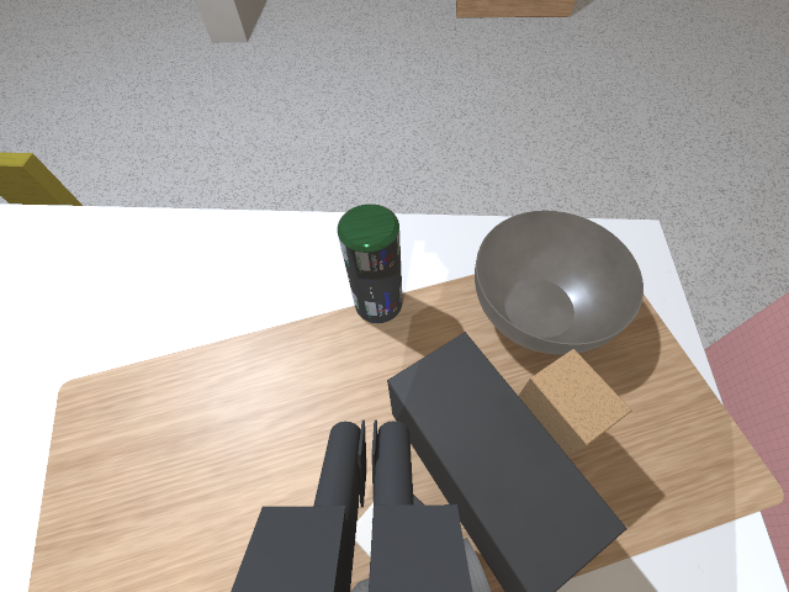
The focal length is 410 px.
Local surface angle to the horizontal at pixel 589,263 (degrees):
58°
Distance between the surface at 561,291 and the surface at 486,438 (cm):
23.2 cm
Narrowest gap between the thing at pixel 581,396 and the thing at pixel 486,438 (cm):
1.1 cm
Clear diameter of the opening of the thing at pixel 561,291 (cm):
15.1 cm
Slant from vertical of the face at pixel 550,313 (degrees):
90°
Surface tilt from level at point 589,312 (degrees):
40°
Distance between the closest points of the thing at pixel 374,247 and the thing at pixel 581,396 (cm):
14.9 cm
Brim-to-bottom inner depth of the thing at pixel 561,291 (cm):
6.8 cm
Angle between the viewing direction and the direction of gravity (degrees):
31°
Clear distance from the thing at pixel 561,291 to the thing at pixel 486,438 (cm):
4.5 cm
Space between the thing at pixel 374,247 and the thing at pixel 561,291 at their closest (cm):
7.2 cm
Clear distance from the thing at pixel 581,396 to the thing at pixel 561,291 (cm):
2.2 cm
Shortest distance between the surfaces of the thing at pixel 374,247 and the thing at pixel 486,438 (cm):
8.6 cm
